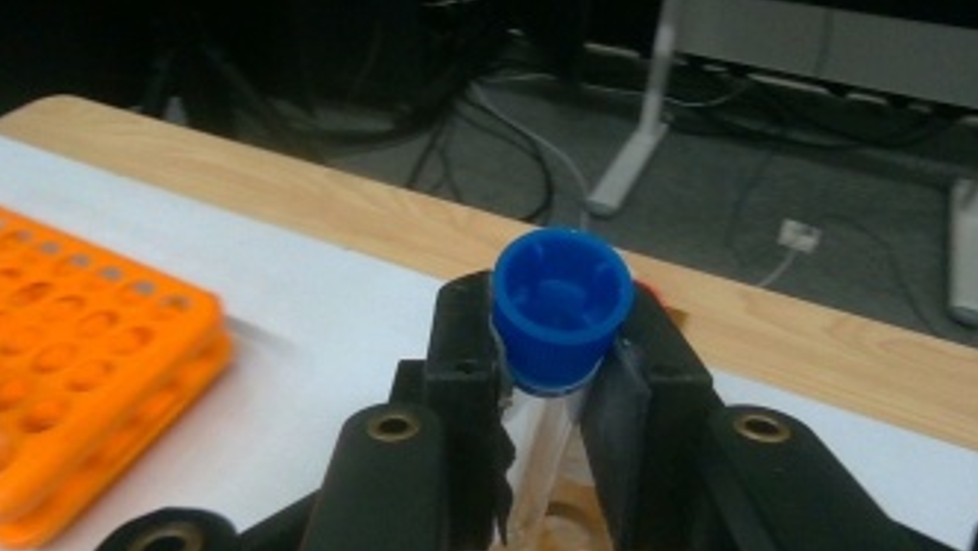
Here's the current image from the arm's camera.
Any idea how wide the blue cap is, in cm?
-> 1.8 centimeters
